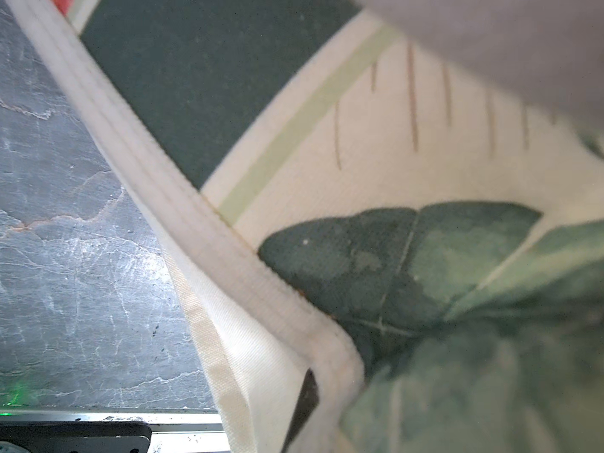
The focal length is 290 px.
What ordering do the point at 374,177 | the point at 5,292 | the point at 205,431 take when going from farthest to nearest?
the point at 205,431, the point at 5,292, the point at 374,177

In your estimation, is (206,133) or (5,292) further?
(5,292)

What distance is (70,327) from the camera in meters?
0.22

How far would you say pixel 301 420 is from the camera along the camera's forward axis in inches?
2.87

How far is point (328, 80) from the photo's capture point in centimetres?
6.4

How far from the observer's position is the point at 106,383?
0.769 feet

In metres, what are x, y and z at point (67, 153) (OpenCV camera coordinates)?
(-0.144, -0.042, 0.190)

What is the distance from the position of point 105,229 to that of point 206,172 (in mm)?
175

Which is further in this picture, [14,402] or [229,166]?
[14,402]

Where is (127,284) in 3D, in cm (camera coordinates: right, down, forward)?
(-12.6, 4.0, 22.0)

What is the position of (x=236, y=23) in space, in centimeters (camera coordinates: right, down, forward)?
(-1.5, -4.5, 6.9)

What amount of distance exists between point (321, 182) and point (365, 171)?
10 millimetres

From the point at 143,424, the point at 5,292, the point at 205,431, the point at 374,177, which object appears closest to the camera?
the point at 374,177

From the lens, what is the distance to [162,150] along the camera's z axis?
75 mm

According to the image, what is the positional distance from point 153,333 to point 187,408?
0.258 ft

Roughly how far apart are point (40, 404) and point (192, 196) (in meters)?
0.26

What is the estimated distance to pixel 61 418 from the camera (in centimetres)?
23.0

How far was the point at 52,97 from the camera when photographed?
0.18m

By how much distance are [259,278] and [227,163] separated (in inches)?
1.07

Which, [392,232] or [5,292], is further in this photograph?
[5,292]

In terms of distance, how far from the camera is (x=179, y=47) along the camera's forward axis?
0.07 metres

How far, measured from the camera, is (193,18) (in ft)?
0.24

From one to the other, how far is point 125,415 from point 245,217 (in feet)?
0.86
